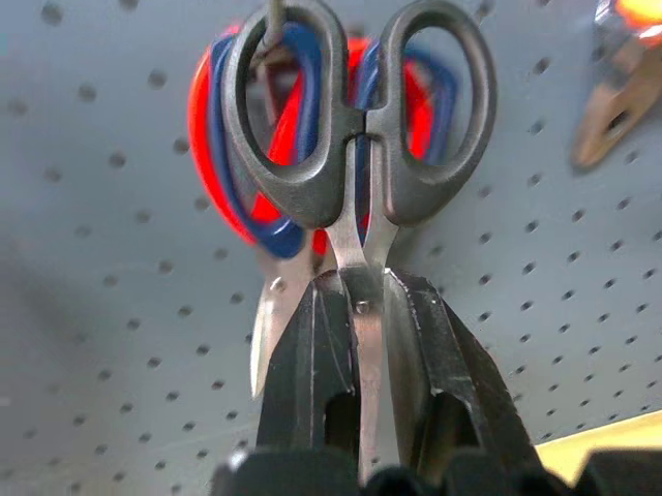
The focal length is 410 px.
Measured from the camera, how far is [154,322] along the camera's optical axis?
190mm

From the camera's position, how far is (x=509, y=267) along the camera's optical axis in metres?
0.21

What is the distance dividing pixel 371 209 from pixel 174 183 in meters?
0.10

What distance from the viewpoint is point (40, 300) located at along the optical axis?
0.578 feet

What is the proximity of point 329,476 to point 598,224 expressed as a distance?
210 millimetres

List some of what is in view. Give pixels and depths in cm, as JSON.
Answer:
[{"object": "metal hook", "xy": [271, 23], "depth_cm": 8.7}, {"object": "small black-handled scissors", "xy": [353, 115], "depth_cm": 8.8}]

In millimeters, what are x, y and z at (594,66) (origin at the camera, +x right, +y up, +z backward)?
(107, 75, -164)

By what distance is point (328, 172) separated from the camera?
0.09 m

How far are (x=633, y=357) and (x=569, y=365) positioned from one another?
0.05m

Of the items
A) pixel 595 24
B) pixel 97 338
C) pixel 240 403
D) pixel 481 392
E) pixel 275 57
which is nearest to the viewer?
pixel 481 392

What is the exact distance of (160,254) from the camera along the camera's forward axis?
17.4 cm

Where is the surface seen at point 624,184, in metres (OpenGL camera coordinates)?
(0.141, 0.032, -0.194)

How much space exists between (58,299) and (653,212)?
28.8cm

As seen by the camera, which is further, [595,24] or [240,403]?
[240,403]

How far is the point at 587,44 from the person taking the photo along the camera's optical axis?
15.9 cm

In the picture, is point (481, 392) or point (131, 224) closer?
point (481, 392)

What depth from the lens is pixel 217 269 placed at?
0.594 feet

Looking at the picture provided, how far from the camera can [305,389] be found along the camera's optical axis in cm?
6.4
